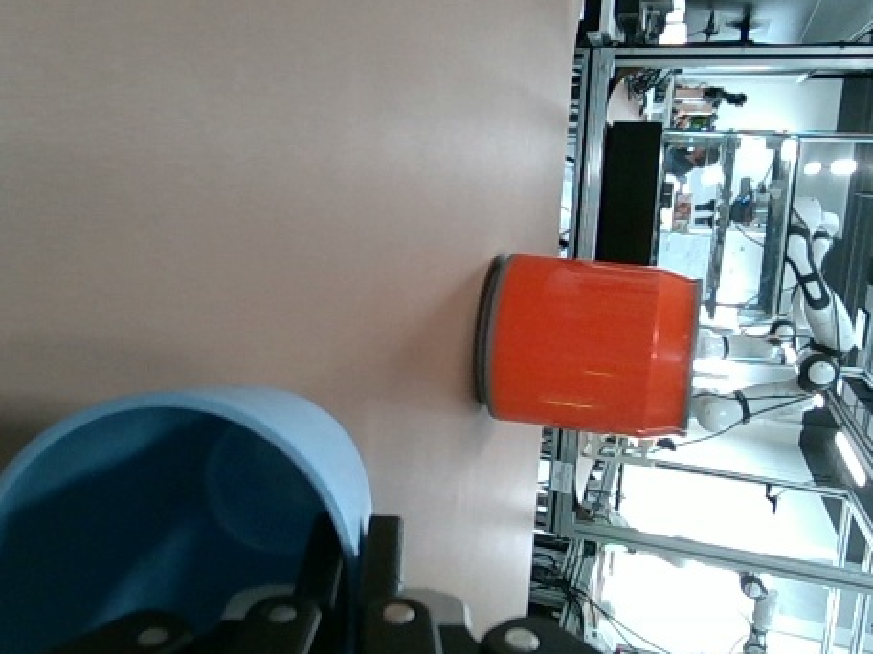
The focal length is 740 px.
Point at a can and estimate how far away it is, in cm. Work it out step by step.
Location: (588, 343)
Opposite edges: (575, 429), (594, 262)
Size in the image = sqrt((594 - 575)^2 + (429 - 262)^2) = 168 px
Actual size: about 16.6 cm
Depth = focal length * actual size / size in the image = 740 * 16.6 / 168 = 73.1 cm
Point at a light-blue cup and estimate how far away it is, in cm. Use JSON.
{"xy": [159, 536], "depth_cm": 20.2}
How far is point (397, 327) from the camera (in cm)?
51.5
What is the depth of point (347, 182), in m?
0.417
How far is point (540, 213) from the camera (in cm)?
100.7
